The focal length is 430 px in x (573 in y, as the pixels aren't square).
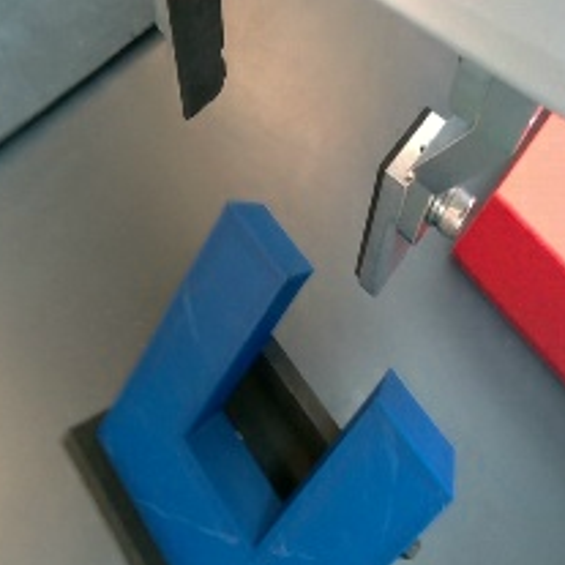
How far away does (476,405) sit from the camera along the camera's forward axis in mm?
235

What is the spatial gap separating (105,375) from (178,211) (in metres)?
0.081

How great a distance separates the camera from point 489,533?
0.712 feet

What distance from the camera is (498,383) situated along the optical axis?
0.240m

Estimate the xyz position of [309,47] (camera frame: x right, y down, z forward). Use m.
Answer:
(0.019, -0.125, 0.297)

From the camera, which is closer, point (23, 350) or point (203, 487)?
point (203, 487)

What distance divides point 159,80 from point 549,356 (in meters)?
0.264

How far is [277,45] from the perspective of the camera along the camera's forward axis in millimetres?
295

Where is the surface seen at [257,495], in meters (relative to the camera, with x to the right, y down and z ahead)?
(-0.010, 0.064, 0.173)

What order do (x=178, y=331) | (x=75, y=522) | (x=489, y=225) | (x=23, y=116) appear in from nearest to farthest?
(x=178, y=331)
(x=75, y=522)
(x=489, y=225)
(x=23, y=116)

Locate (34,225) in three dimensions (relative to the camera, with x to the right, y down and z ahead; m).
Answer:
(-0.144, -0.025, 0.236)

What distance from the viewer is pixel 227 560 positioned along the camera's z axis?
0.158 m

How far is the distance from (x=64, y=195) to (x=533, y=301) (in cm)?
26.5

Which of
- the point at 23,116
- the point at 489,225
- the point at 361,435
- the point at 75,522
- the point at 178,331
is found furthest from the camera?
the point at 23,116

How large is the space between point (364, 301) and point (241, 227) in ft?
0.387

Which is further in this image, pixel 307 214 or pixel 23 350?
pixel 307 214

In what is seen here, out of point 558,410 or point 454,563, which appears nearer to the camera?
point 454,563

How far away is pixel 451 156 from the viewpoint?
0.335 feet

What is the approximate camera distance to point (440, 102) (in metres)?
0.295

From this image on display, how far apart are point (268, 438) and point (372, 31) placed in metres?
0.229

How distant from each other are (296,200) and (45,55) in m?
0.168

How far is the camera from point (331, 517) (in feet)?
0.465

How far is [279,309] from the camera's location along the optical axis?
16.0 cm
